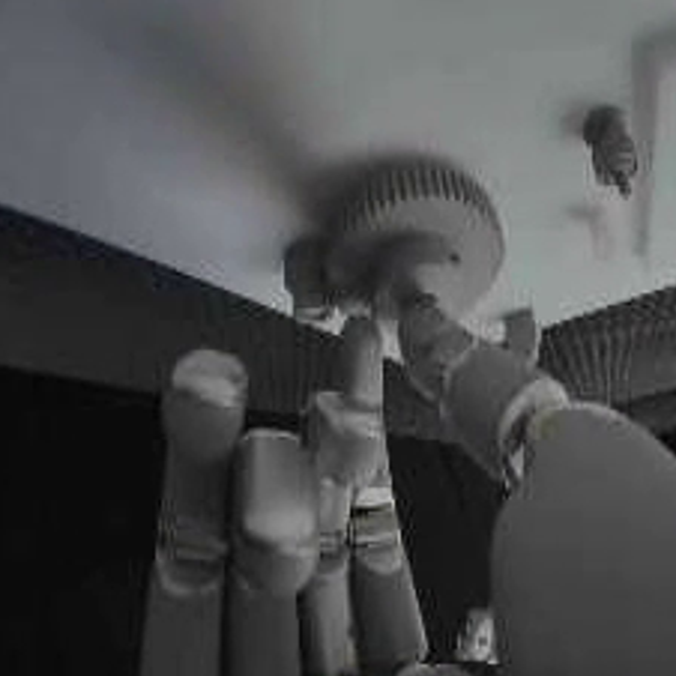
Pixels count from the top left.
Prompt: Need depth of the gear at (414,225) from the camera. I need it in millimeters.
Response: 123

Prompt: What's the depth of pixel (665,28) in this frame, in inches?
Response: 2.7

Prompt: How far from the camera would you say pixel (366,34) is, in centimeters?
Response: 8.5

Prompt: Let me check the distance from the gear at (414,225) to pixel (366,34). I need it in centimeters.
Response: 5.1

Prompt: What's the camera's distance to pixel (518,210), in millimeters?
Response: 140

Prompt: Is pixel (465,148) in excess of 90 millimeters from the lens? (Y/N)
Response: Y.

